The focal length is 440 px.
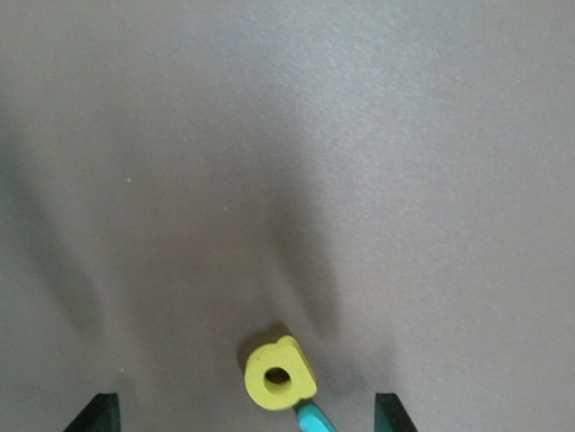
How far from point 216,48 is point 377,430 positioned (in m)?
0.14

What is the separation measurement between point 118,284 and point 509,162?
15.2cm

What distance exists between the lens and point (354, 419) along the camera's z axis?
175 millimetres

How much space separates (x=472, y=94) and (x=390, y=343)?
97mm

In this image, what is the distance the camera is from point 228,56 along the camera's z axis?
151 millimetres

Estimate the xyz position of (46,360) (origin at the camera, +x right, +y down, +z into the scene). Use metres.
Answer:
(-0.095, 0.057, 0.165)

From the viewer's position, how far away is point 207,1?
14.8 cm

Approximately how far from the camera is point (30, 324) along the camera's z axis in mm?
163

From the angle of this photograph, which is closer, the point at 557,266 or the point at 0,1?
the point at 0,1

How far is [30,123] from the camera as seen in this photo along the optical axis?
0.15m

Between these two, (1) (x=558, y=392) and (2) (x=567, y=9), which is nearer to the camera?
(2) (x=567, y=9)

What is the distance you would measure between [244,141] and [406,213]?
0.07m

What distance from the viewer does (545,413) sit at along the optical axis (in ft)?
0.59

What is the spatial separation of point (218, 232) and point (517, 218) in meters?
0.11

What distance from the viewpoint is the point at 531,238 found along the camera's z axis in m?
0.17

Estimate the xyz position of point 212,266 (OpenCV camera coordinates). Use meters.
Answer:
(-0.028, 0.019, 0.162)

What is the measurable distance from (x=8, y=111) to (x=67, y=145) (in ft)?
0.07

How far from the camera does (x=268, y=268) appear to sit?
16.4cm

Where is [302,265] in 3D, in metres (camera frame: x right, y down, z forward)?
(0.005, 0.019, 0.164)

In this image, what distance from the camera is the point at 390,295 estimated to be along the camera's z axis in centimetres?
16.7
